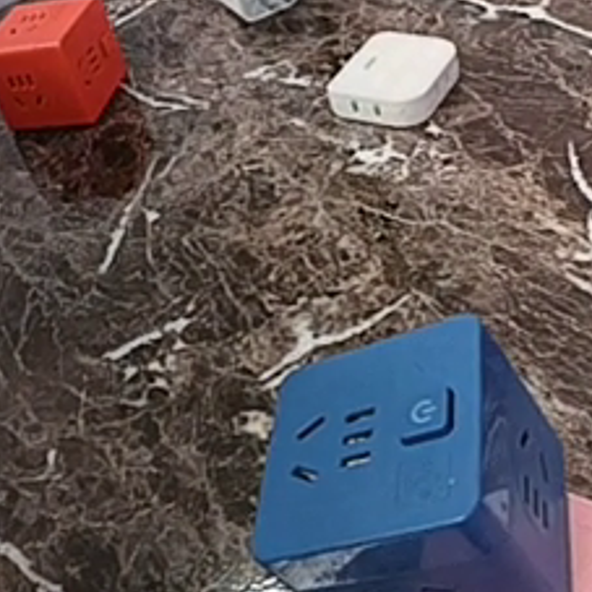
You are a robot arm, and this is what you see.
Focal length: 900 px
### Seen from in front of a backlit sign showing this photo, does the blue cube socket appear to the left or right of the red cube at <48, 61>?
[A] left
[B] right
B

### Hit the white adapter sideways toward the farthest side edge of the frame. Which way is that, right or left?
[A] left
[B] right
A

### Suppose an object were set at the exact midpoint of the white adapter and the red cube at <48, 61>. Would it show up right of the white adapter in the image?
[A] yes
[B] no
B

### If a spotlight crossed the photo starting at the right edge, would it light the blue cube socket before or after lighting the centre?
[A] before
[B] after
A

